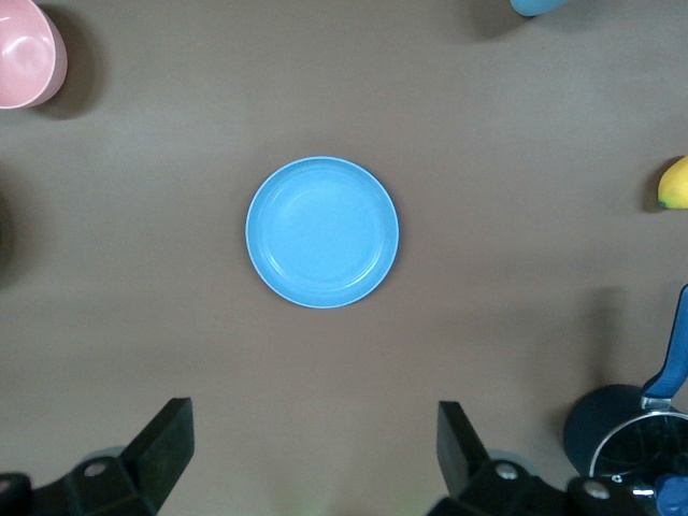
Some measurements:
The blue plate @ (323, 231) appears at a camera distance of 0.561 metres.
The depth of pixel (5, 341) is 0.604 metres.
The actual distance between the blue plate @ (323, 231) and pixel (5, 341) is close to 0.496 metres.
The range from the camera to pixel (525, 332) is 0.590 metres.
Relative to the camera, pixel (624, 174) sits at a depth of 0.547 metres.
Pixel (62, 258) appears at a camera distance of 0.580 metres.
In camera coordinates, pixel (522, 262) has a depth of 0.571 metres.
